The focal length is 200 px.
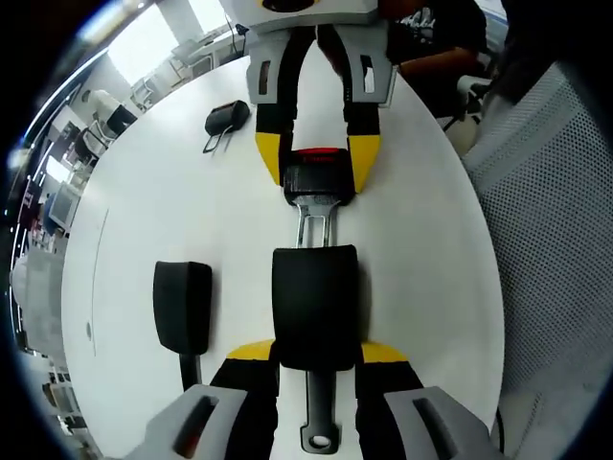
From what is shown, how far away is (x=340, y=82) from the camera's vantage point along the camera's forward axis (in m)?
0.210

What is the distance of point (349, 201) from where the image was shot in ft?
0.496

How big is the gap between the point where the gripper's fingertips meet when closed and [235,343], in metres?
0.070

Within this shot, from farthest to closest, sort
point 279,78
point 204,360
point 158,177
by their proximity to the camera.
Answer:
point 158,177, point 204,360, point 279,78

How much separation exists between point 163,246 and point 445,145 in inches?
12.28

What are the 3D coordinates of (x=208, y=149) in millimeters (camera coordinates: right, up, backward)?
(-133, 116, -204)

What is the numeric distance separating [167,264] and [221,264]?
0.156 ft

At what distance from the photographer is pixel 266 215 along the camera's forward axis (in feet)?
0.526

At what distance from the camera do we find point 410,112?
177 mm

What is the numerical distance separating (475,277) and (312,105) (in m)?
0.239

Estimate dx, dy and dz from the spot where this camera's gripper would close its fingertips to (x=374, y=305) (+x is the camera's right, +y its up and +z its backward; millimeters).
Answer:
(36, 17, -12)

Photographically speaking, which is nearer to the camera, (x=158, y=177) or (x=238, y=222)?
(x=238, y=222)

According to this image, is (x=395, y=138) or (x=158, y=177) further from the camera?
(x=158, y=177)

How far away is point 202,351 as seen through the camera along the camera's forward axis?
0.126m

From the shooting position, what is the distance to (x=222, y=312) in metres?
0.141

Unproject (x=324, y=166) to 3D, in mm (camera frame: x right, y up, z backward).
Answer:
(6, 57, -141)

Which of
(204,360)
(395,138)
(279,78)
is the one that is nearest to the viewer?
(279,78)

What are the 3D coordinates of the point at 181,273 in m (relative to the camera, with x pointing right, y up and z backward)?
(-0.100, -0.022, -0.125)

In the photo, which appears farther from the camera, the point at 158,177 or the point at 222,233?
the point at 158,177

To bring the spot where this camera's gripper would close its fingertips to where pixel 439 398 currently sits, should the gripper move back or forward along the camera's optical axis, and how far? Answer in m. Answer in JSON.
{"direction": "back", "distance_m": 0.071}

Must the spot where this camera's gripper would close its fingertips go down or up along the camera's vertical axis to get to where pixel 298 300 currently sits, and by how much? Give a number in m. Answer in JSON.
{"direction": "up", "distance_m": 0.029}

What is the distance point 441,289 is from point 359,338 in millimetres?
67

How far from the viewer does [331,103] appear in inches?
7.66

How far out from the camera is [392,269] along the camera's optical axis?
0.133m

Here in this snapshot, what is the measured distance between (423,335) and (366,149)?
0.436 feet

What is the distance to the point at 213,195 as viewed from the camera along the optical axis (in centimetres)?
17.8

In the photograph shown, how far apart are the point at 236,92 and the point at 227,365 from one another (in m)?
0.361
